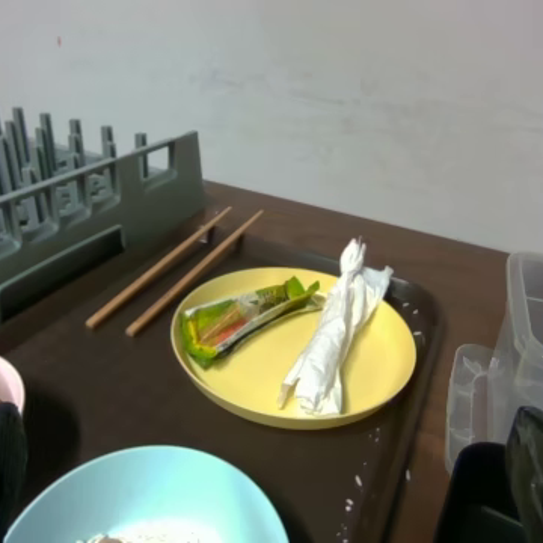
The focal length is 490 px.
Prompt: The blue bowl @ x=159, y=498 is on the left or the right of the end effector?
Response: left

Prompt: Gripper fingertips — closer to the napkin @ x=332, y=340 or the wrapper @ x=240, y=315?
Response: the napkin

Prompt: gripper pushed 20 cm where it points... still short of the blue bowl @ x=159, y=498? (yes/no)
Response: no

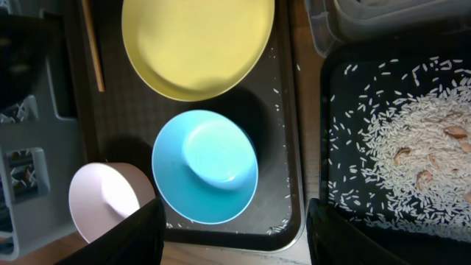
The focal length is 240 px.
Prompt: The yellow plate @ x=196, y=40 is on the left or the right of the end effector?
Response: left

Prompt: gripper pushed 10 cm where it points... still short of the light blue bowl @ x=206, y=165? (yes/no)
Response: yes

